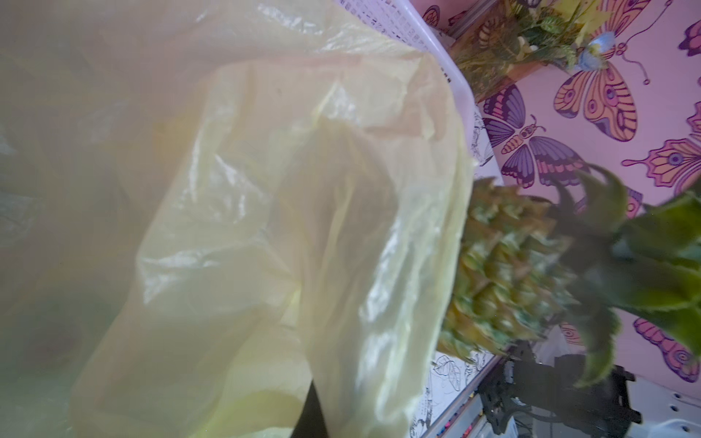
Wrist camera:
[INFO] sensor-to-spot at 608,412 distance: 0.322 meters.
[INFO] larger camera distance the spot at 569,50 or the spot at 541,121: The spot at 541,121.
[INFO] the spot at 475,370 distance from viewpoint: 0.412 meters.
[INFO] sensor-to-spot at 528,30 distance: 0.446 meters.
